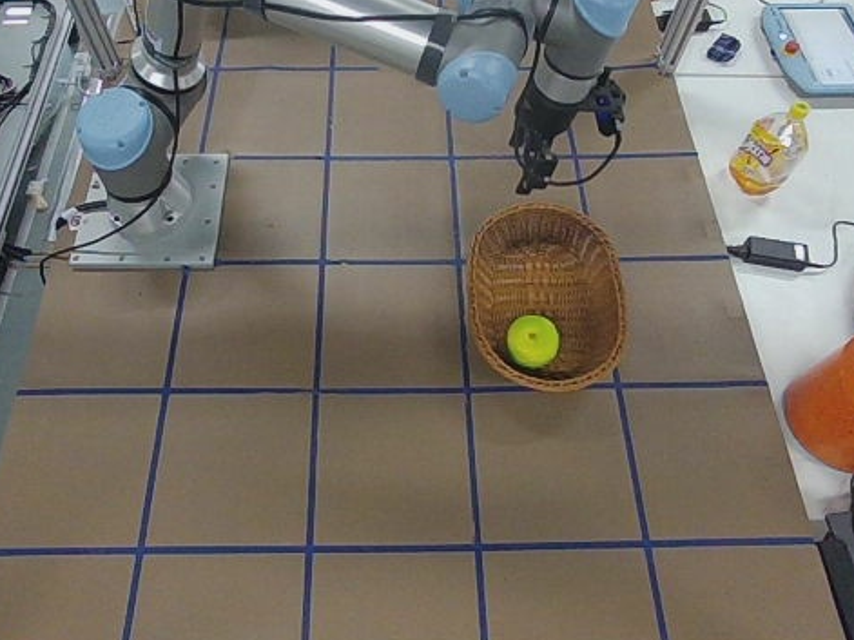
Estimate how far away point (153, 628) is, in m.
0.90
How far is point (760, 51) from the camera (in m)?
1.55
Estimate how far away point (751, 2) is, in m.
1.64
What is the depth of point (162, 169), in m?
1.11
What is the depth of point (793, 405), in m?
1.10
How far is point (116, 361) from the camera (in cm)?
109.0
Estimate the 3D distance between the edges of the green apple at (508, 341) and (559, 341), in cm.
7.7
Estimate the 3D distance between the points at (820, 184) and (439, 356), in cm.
89.6
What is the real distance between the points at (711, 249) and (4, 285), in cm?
196.5
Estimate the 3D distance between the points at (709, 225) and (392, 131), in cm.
62.0
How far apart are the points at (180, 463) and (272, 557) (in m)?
0.20
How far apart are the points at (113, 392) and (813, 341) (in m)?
1.20
